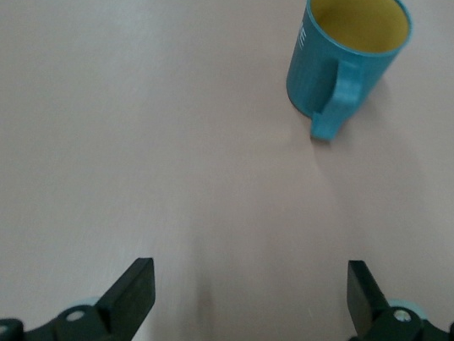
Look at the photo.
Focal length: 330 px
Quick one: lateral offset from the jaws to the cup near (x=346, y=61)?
5.9 centimetres right
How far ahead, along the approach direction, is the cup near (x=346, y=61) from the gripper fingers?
Around 6.7 centimetres
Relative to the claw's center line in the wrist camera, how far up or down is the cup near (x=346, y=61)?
11.1 centimetres up
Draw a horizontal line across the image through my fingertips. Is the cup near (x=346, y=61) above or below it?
Above
